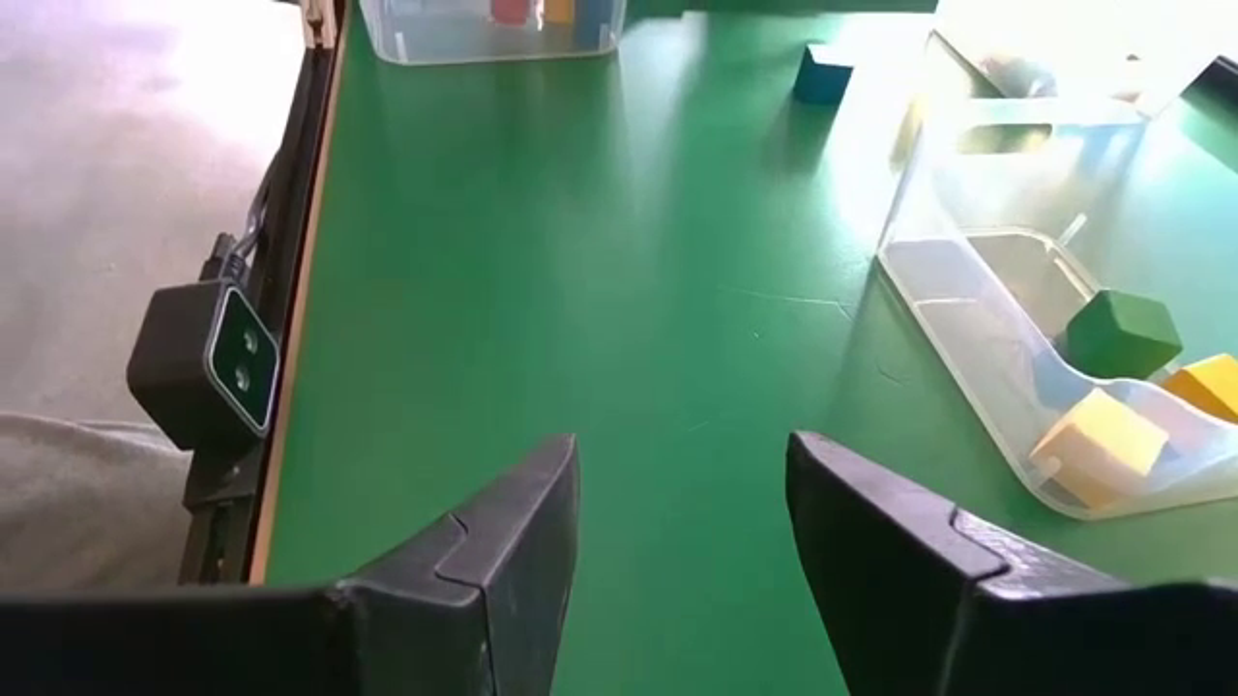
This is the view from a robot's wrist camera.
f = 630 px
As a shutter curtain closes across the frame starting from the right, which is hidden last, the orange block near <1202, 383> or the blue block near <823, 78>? the blue block
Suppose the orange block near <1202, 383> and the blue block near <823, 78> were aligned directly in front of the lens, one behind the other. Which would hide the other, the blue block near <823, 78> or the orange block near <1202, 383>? the orange block
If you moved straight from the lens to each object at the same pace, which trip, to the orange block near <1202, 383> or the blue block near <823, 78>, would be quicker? the orange block
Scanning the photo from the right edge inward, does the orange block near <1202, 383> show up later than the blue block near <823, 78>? no
